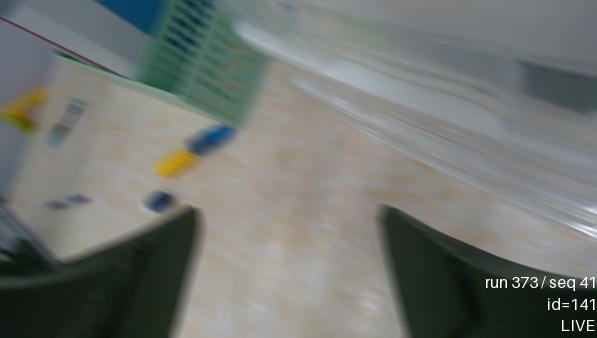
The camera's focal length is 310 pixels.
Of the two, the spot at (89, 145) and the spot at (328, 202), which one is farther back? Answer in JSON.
{"result": "spot at (89, 145)"}
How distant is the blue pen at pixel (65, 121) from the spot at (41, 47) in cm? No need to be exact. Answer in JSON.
{"result_cm": 24}
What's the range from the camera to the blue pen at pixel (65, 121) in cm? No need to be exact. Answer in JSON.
{"result_cm": 59}
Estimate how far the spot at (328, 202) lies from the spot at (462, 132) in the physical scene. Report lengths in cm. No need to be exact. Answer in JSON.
{"result_cm": 17}
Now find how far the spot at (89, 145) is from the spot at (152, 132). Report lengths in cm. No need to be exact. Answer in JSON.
{"result_cm": 18}
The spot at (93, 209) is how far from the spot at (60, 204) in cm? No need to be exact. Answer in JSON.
{"result_cm": 11}
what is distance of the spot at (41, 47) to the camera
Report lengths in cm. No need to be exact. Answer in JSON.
{"result_cm": 68}
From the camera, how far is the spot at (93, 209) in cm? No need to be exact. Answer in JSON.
{"result_cm": 48}
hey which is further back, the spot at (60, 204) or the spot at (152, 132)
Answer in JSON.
{"result": "spot at (60, 204)"}
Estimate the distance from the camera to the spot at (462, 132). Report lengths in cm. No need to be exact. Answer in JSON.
{"result_cm": 12}
